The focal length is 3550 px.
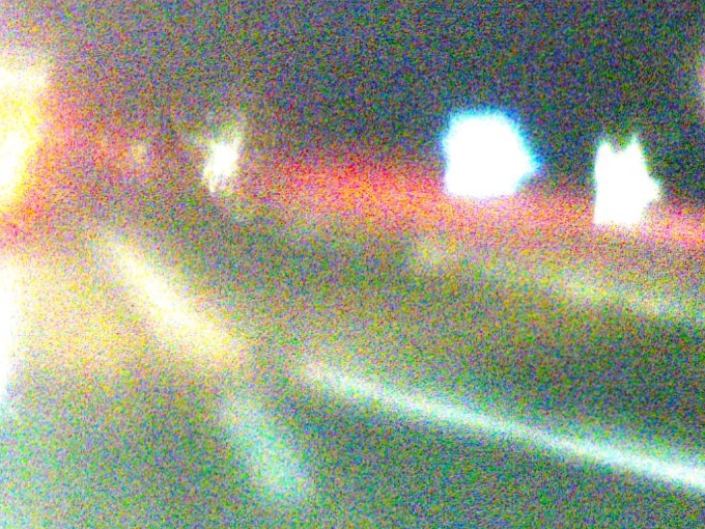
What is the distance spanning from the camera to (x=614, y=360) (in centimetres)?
3121

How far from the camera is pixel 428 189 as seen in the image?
46.4 metres

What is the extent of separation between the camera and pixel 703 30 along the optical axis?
3122 centimetres

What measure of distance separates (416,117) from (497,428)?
26403 mm

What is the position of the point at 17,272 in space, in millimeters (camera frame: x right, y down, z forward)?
(-1297, 30, 13698)

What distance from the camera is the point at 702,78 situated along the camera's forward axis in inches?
1230

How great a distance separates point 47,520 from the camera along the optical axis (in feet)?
45.4

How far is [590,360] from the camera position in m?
31.3

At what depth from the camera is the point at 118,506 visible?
14716mm

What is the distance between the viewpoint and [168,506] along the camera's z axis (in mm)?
14919

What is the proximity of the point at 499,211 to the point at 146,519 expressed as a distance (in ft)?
105

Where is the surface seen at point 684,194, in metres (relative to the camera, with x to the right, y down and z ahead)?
(2.87, -0.60, 31.03)

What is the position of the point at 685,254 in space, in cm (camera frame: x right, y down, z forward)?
(290, -9, 3124)

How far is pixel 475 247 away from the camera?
4642 cm
